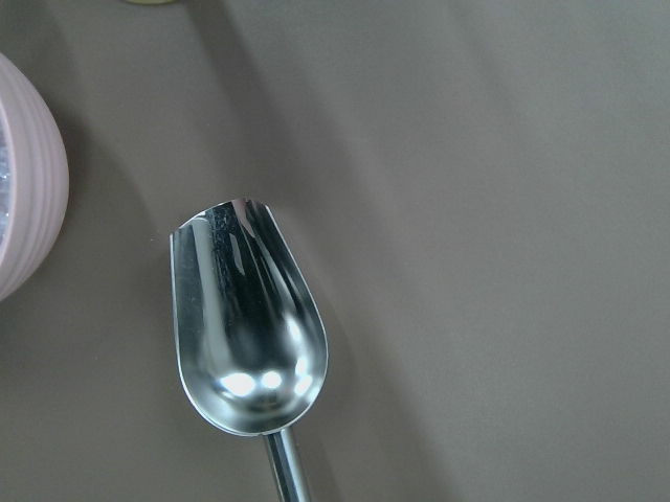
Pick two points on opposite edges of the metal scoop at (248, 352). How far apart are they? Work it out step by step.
Physical span ≈ 9.6 cm
Endpoints: (178, 361), (327, 344)
Span in the image = sqrt((327 - 178)^2 + (361 - 344)^2) = 150 px
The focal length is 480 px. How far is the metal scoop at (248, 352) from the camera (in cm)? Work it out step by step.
Depth = focal length * physical span / span in the image = 480 * 9.6 / 150 = 30.7 cm
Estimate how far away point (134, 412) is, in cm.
35.4
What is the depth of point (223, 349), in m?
0.307
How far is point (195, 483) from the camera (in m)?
0.354
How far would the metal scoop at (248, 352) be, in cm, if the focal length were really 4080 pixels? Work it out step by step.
Depth = focal length * physical span / span in the image = 4080 * 9.6 / 150 = 261.1 cm
